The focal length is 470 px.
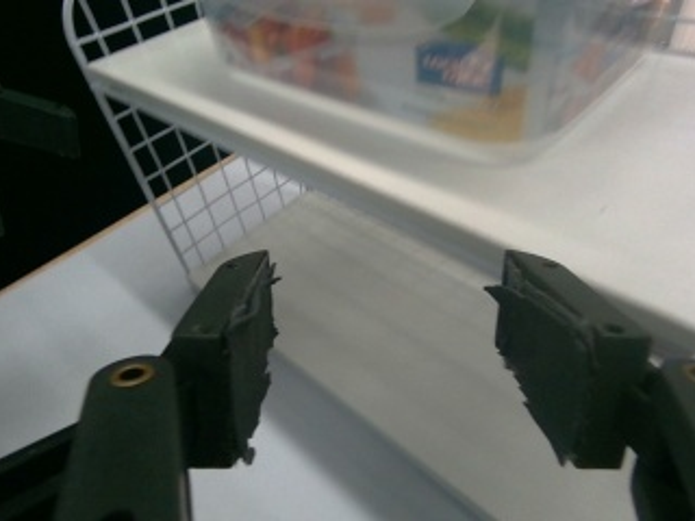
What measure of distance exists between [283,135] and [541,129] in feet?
0.325

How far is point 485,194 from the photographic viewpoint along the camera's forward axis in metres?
0.151

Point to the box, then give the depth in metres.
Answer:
[431, 66], 0.156 metres

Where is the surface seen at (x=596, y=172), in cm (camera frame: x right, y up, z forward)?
(8.1, 2.9, 15.3)

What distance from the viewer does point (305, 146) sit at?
0.608 ft

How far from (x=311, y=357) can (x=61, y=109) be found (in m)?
0.214

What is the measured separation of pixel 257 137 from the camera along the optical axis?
19.6 centimetres

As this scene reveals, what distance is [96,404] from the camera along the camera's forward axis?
61 millimetres

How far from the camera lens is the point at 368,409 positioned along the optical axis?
305mm

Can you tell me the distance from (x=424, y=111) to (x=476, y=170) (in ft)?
0.096

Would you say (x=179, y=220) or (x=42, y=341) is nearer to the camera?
(x=42, y=341)

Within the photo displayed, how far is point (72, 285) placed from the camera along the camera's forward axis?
45.6 cm

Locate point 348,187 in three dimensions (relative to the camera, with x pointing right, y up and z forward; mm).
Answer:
(0, 26, 169)

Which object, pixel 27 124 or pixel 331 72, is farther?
pixel 27 124

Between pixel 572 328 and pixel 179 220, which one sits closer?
pixel 572 328

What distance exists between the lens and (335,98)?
198 mm

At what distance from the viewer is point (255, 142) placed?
0.647 ft

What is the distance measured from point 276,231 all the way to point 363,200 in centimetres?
29.2
